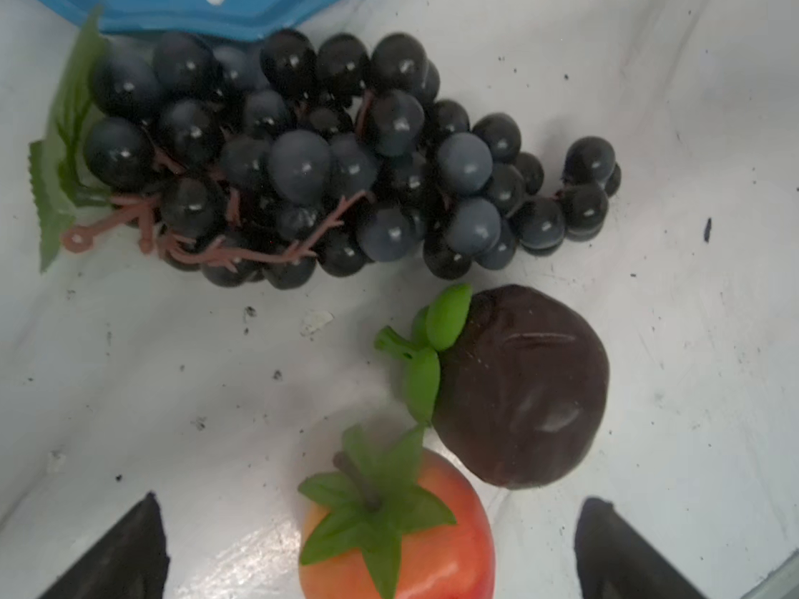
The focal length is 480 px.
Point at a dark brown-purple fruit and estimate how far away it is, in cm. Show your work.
Pixel: (525, 387)
Edges: (473, 474), (568, 307)
Size in pixels = √((568 − 473)² + (474 − 307)²) = 192 px
Real size ≈ 5.5 cm
Depth = focal length × real size / size in pixels = 480 × 5.5 / 192 = 13.8 cm
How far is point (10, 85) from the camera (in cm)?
16.3
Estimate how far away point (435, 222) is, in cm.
15.4
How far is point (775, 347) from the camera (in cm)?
22.6
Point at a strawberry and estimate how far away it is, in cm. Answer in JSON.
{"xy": [398, 580], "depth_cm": 12.7}
